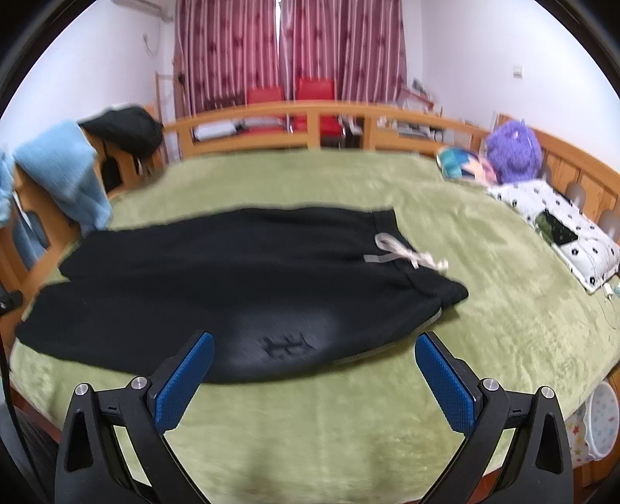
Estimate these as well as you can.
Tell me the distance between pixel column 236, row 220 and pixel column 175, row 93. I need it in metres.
About 2.473 m.

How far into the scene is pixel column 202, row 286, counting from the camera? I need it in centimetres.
About 35.3 cm.

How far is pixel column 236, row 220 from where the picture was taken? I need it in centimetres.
About 53.4 cm.

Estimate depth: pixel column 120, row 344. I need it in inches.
About 10.6 in.

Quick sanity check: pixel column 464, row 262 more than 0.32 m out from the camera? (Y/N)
Y.

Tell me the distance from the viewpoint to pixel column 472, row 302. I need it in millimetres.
About 348 mm.

